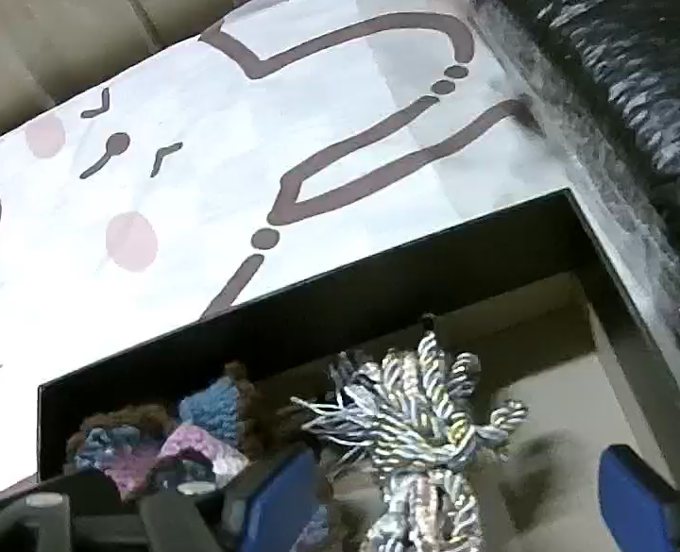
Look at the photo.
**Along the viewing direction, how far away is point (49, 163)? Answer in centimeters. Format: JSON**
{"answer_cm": 41.5}

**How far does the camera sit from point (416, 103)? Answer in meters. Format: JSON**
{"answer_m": 0.343}

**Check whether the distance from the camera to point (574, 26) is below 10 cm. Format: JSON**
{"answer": false}

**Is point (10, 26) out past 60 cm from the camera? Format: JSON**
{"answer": false}

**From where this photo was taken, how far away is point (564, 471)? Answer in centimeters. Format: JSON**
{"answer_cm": 22.4}

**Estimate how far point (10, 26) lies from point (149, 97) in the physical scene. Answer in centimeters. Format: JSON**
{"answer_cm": 11.9}

